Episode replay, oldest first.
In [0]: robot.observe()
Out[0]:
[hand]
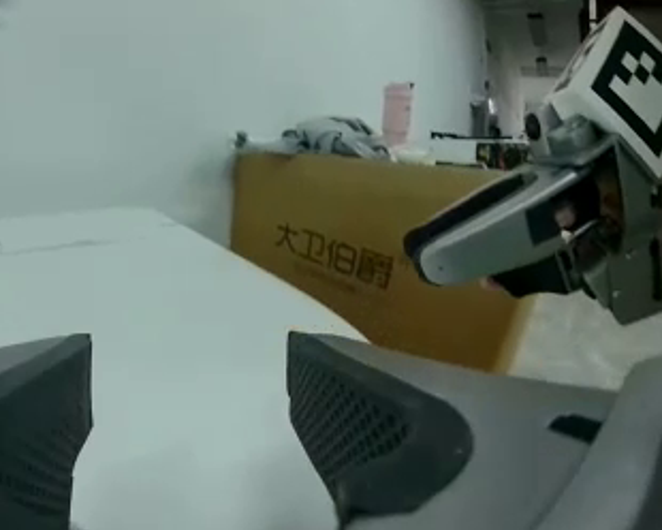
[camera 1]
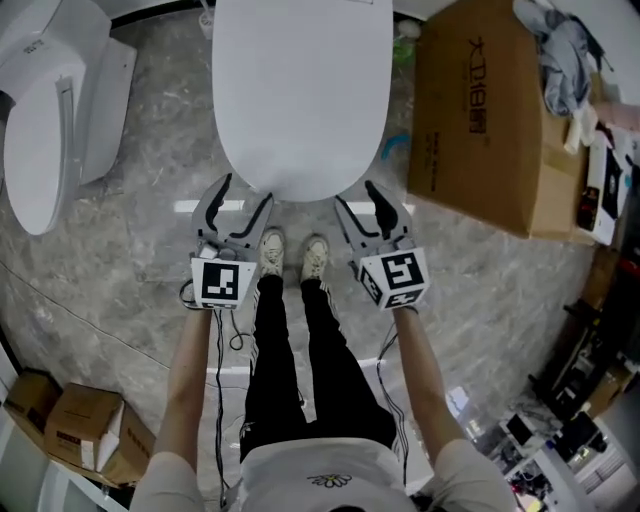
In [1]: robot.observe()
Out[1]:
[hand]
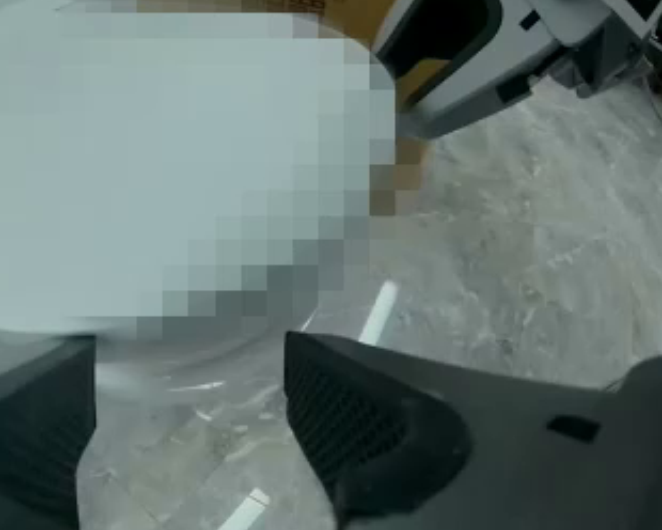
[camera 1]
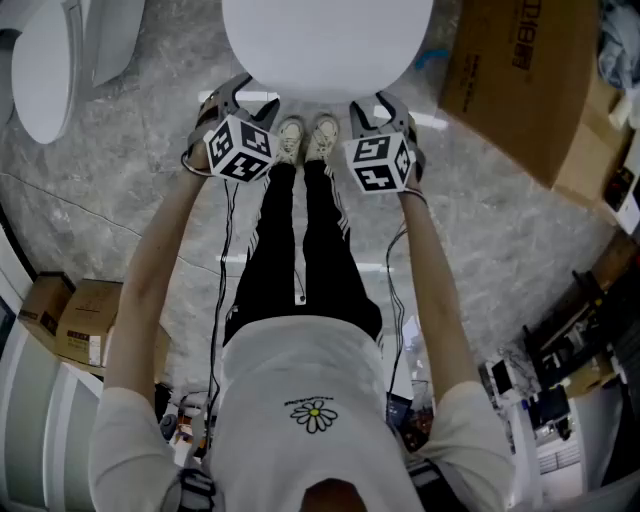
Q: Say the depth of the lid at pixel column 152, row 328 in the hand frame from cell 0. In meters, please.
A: It's 0.299 m away.
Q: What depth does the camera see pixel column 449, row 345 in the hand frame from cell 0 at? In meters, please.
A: It's 0.710 m away.
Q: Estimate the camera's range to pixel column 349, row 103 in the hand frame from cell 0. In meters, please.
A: It's about 1.392 m away.
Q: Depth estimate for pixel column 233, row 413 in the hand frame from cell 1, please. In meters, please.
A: It's about 0.558 m away.
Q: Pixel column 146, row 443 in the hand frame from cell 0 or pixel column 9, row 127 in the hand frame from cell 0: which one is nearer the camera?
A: Pixel column 146, row 443 in the hand frame from cell 0 sits closer.
